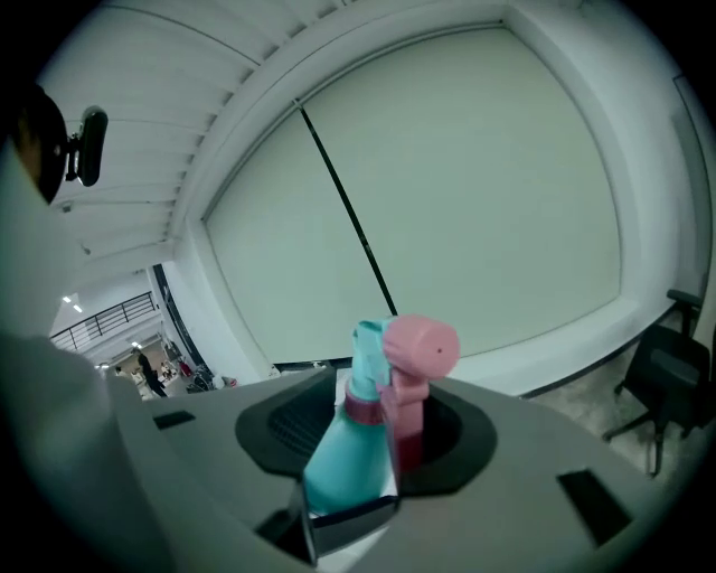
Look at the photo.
camera-nearest of the spot at pixel (340, 355) and the spot at pixel (382, 210): The spot at pixel (382, 210).
the spot at pixel (498, 178) camera depth: 0.65 m.
viewer distance to the spot at pixel (486, 351): 0.96 m.
direct distance the spot at pixel (412, 254)–the spot at pixel (382, 210): 0.31 m.
